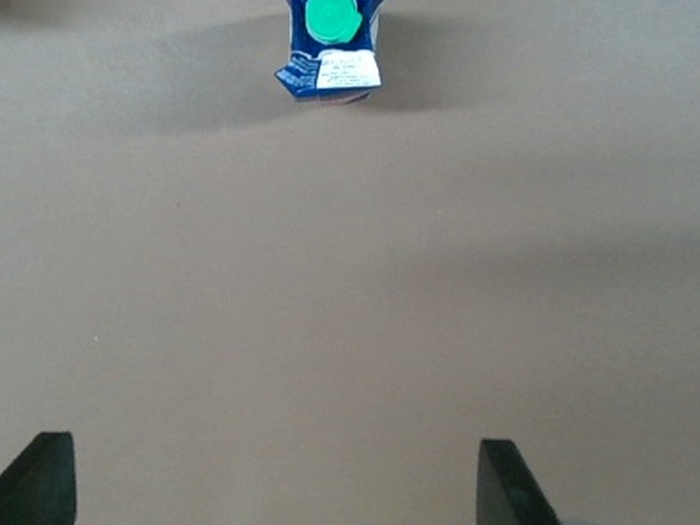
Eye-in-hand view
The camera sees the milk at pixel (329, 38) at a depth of 40.3 centimeters.
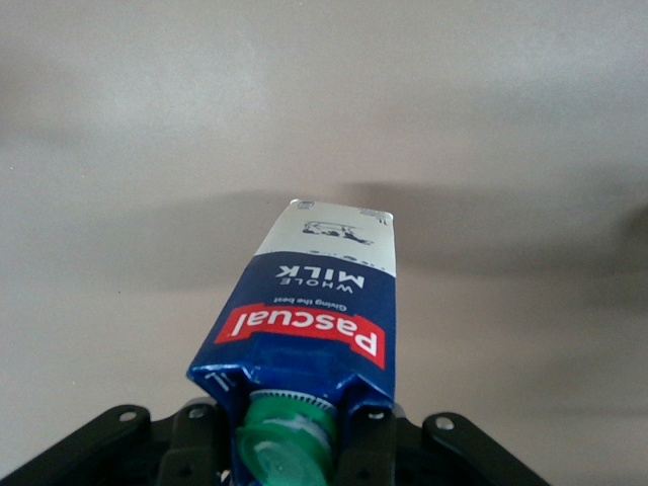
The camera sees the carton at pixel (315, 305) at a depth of 13.6 centimeters.
